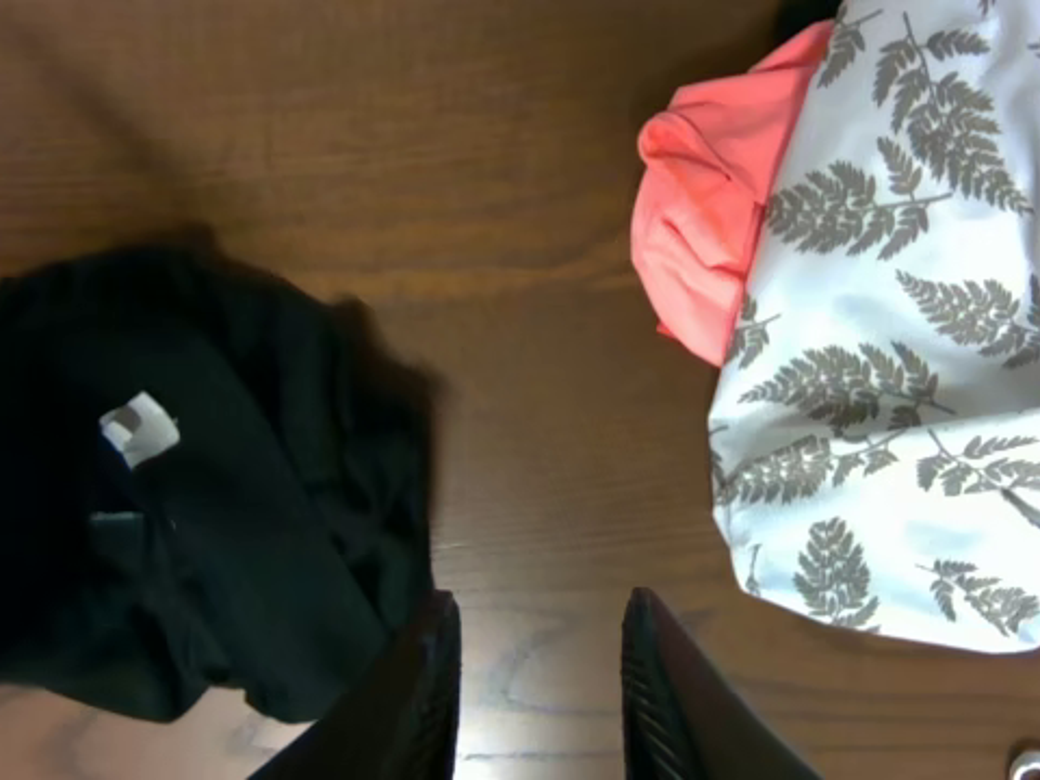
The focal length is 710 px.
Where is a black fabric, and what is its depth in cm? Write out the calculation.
Position in the image: (107, 583)
Edges: (119, 710), (217, 264)
Size in the image = sqrt((217 - 119)^2 + (710 - 264)^2) = 457 px
Real size: about 22.5 cm
Distance = focal length * real size / size in the image = 710 * 22.5 / 457 = 35.0 cm
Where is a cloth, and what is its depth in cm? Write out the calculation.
Position in the image: (713, 141)
Edges: (640, 149), (767, 191)
Size in the image = sqrt((767 - 640)^2 + (191 - 149)^2) = 134 px
Real size: about 6.8 cm
Distance = focal length * real size / size in the image = 710 * 6.8 / 134 = 36.0 cm
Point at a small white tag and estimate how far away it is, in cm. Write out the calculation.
Position in the image: (141, 434)
Edges: (124, 405), (155, 454)
Size in the image = sqrt((155 - 124)^2 + (454 - 405)^2) = 58 px
Real size: about 2.9 cm
Distance = focal length * real size / size in the image = 710 * 2.9 / 58 = 35.5 cm
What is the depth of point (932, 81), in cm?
30.8
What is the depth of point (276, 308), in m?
0.371
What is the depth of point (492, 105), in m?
0.393
